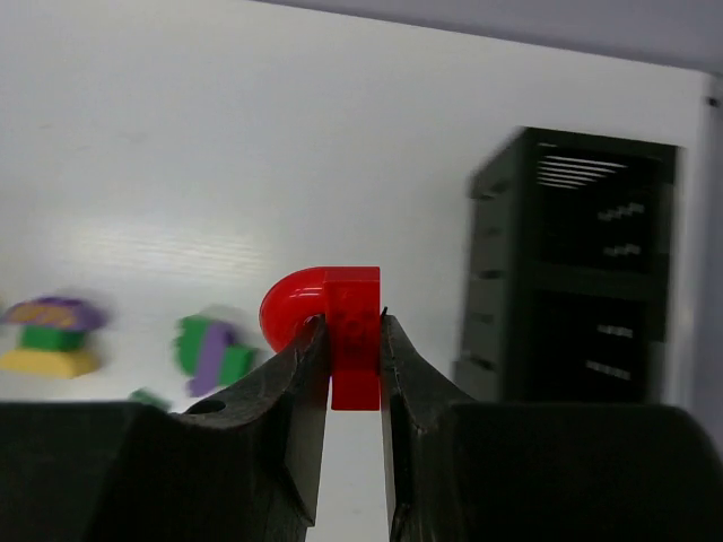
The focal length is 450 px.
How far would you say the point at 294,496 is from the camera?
0.060 meters

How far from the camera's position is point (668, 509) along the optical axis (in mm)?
30

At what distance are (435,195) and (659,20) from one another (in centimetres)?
24.6

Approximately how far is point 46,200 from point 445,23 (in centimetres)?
39.7

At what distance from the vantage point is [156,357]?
0.390 meters

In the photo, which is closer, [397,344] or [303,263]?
[397,344]

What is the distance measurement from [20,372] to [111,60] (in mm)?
291

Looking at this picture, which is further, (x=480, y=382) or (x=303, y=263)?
(x=303, y=263)

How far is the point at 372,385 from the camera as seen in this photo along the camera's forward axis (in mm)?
87

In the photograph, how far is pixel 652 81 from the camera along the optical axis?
1.392 ft

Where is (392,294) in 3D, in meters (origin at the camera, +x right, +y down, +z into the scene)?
(0.020, 0.023, 0.402)

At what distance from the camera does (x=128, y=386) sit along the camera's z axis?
38.8 cm

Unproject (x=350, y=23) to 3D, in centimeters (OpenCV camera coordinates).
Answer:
(-1.9, -23.1, 41.4)

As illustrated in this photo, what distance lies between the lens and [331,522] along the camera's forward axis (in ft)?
0.281

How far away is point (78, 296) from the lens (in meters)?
0.390

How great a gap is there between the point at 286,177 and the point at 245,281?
0.101 metres

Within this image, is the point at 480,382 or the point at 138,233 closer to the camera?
the point at 480,382
